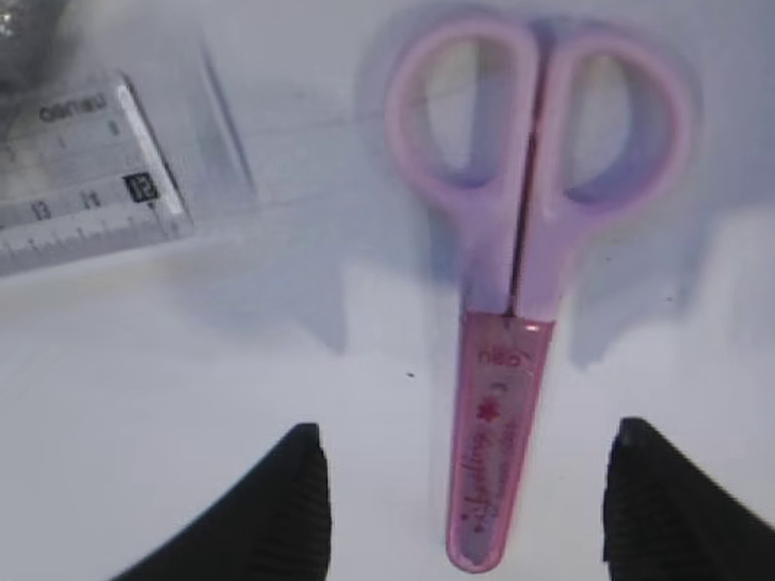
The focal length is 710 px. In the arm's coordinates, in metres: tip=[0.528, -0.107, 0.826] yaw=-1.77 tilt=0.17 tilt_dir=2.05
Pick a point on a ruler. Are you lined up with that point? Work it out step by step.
Ruler: at (80, 174)
Going straight down, the gripper lands at: (476, 356)
Offset right in the image ≈ -0.069 m
Offset up in the image ≈ 0.036 m
Image right, in the arm's axes = (cos(yaw), sin(yaw)) = (cos(-1.77), sin(-1.77)) = (-0.198, -0.980)
Image up, in the arm's axes = (-sin(yaw), cos(yaw)) = (0.980, -0.198)
Move = offset right × image right + offset up × image up = -0.069 × (-0.198, -0.980) + 0.036 × (0.980, -0.198) = (0.049, 0.060) m
New position = tip + move = (0.528, -0.107) + (0.049, 0.060) = (0.577, -0.047) m
Distance to move = √(0.049² + 0.060²) = 0.077 m
Lined up (within 0.02 m)? 0.077 ≥ 0.02, so no
